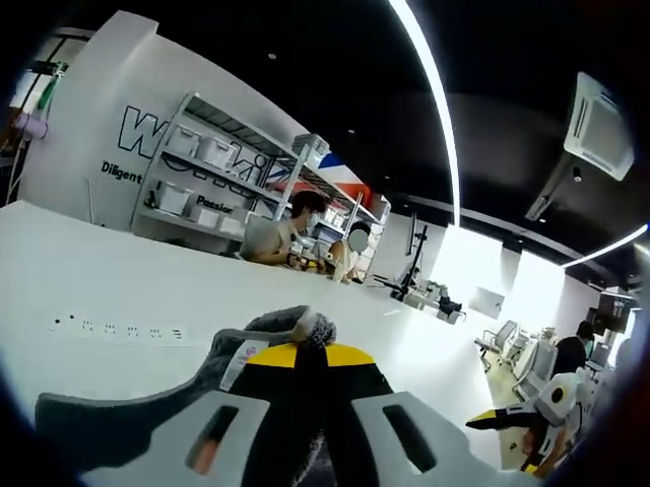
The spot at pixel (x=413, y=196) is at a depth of 5.25 meters.
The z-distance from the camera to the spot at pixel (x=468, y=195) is 3.82 meters.
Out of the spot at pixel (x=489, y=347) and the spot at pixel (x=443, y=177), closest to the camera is the spot at pixel (x=489, y=347).
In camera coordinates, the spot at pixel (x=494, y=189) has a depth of 3.03 meters.
